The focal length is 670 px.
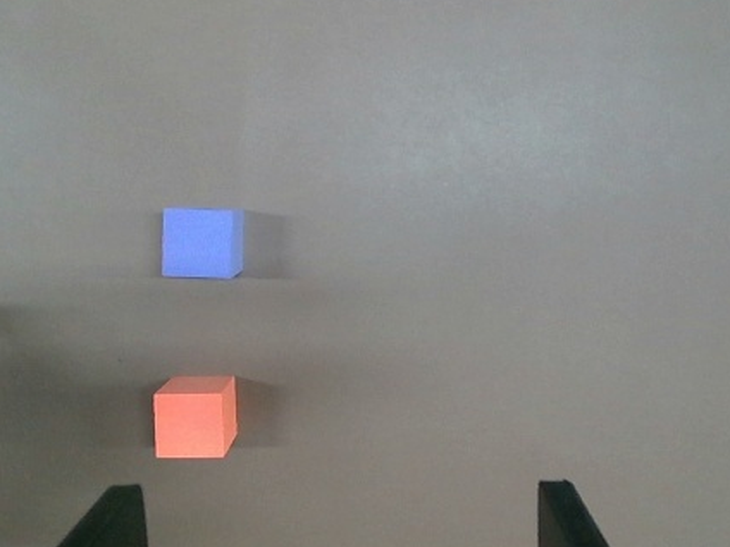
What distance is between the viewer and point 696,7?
2.011 ft

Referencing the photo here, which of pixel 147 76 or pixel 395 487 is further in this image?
pixel 395 487

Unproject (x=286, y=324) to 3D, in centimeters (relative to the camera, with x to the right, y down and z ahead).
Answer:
(-7.6, 5.0, 65.9)

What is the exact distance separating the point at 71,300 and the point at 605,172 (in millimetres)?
535

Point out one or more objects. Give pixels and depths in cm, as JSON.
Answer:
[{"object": "purple block", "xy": [202, 243], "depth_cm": 58.5}, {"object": "orange block", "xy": [195, 417], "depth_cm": 61.1}]

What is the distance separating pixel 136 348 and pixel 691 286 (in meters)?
0.551

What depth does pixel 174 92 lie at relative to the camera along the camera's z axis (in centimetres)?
63.2

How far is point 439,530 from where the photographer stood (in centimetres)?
68.4

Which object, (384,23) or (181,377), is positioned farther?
(181,377)

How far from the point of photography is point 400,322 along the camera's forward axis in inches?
25.86

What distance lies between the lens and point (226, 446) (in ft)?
2.039

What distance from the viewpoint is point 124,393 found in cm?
67.1

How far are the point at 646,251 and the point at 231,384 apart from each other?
16.72 inches

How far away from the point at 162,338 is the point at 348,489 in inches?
9.44

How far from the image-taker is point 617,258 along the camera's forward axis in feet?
2.117

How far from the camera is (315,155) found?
63.7 cm

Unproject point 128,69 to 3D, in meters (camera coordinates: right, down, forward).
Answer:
(-0.224, -0.193, 0.630)
